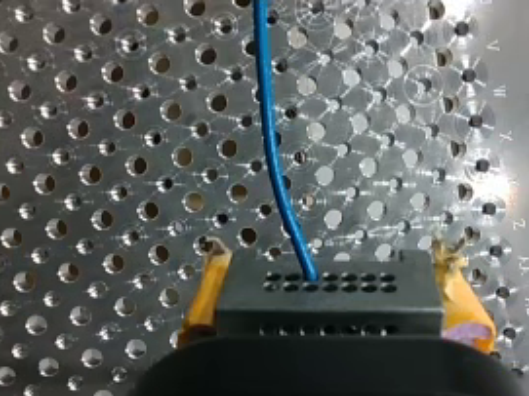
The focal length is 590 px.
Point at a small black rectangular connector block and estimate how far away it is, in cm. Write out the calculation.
Pixel: (371, 297)
Opposite edges: (221, 292), (438, 292)
Apparent size = 438 − 221 = 217 px
Real size ≈ 4.1 cm
Distance from the camera = focal length × real size ÷ apparent size = 590 × 4.1 ÷ 217 = 11.1 cm
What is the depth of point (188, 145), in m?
0.27
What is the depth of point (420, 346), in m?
0.09
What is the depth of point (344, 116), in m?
0.27
